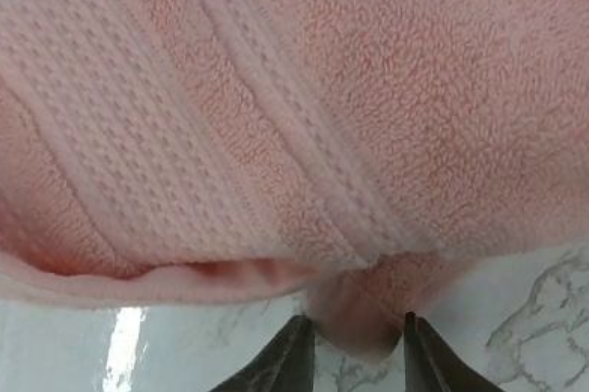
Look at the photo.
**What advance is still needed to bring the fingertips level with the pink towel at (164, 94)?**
Close to 1.6 cm.

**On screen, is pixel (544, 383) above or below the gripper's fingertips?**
In the picture, pixel (544, 383) is below the gripper's fingertips.

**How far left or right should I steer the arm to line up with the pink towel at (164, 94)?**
About 3.7 cm left.

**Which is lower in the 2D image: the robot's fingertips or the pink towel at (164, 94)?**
The robot's fingertips are lower in the 2D image.

